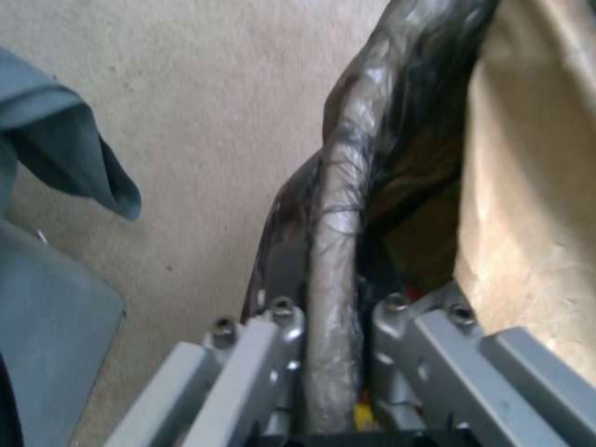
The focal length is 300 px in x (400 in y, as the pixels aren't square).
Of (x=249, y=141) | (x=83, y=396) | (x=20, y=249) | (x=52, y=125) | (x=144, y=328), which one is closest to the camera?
(x=52, y=125)

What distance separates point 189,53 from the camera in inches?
17.53

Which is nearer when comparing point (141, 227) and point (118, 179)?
point (118, 179)

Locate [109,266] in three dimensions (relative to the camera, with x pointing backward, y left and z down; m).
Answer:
(-0.362, 0.226, 0.036)

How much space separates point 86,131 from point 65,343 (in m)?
0.157

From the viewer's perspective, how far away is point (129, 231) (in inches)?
14.70

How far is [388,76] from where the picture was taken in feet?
0.403

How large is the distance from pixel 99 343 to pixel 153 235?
11.0cm

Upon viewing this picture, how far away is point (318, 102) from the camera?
43.2cm

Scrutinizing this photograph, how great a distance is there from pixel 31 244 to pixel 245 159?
0.235 m

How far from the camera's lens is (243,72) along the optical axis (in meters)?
0.439

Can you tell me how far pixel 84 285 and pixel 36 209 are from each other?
17.4 cm

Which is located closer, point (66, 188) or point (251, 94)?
point (66, 188)

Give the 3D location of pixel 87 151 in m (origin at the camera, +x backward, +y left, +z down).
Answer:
(-0.197, 0.138, -0.037)

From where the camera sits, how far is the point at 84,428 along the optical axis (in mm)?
318

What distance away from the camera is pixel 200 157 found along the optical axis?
40.6 cm

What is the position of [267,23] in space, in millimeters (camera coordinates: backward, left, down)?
(-461, 46, -232)

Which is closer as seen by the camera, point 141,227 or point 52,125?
point 52,125

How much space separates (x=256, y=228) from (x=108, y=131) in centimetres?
23.1

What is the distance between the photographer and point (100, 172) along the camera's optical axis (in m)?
0.210

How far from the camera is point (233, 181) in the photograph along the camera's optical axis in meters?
0.399

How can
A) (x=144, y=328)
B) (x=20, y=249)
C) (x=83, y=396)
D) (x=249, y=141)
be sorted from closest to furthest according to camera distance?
(x=20, y=249) → (x=83, y=396) → (x=144, y=328) → (x=249, y=141)

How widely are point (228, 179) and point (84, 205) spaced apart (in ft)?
0.593
